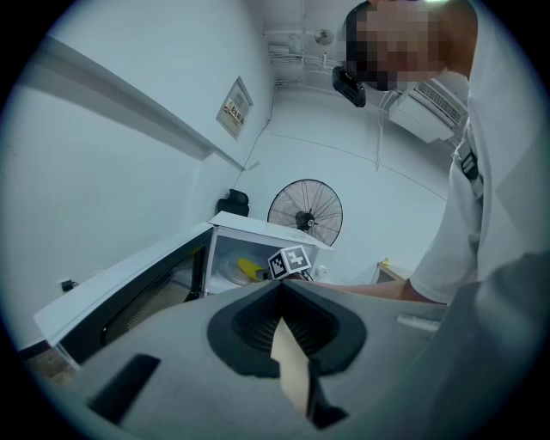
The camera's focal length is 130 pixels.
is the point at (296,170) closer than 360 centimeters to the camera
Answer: Yes.
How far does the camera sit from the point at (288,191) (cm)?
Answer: Close to 112.3 centimeters.
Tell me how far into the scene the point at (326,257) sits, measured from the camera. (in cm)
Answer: That's 43.9 centimeters.
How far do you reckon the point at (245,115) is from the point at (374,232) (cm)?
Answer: Somewhere around 229.6 centimeters.
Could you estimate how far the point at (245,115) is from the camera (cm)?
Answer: Approximately 129.1 centimeters.
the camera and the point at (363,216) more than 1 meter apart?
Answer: Yes.
